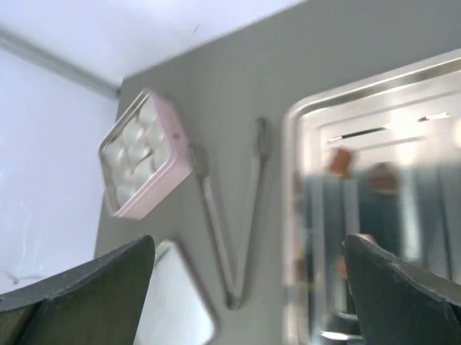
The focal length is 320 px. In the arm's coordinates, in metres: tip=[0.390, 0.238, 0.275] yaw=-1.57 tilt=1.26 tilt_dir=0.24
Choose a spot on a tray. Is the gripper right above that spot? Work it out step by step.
Tray: at (318, 342)
Where the gripper would land: (385, 274)
Offset right in the image ≈ -0.086 m
Offset up in the image ≈ -0.075 m
Image right, in the arm's axes = (cos(yaw), sin(yaw)) = (cos(-1.57), sin(-1.57)) = (0.001, -1.000)
Image up, in the arm's axes = (-sin(yaw), cos(yaw)) = (1.000, 0.001)
Move = offset right × image right + offset up × image up = -0.086 × (0.001, -1.000) + (-0.075) × (1.000, 0.001) = (-0.075, 0.086) m
New position = tip + move = (0.390, 0.238) + (-0.075, 0.086) = (0.315, 0.324) m
Length of the move = √((-0.075)² + 0.086²) = 0.114 m
Lined up (within 0.02 m)? 0.114 ≥ 0.02, so no
